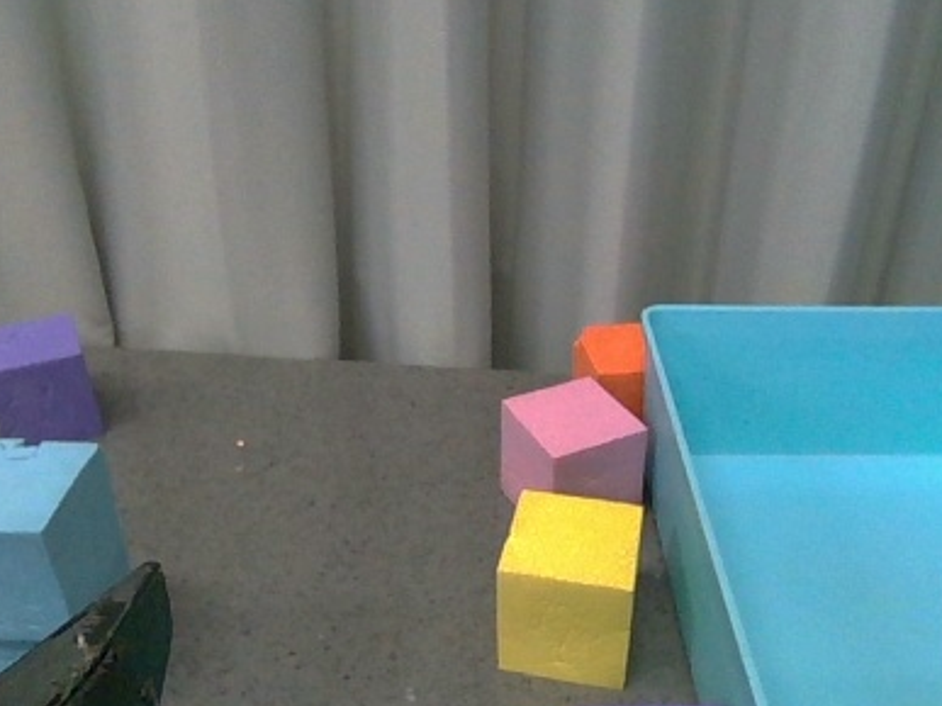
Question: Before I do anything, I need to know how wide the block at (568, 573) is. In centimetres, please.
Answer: 6.0 centimeters

